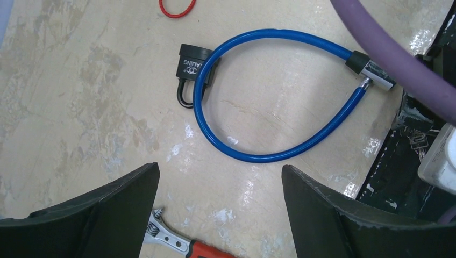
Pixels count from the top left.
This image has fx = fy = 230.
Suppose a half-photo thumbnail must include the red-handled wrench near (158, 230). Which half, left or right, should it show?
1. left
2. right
1. left

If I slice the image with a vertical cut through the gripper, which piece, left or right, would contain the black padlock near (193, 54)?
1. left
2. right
1. left

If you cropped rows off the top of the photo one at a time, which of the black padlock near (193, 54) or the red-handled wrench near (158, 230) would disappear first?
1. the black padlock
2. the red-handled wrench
1. the black padlock

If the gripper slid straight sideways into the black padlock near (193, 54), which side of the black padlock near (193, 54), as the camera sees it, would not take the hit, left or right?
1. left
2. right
1. left

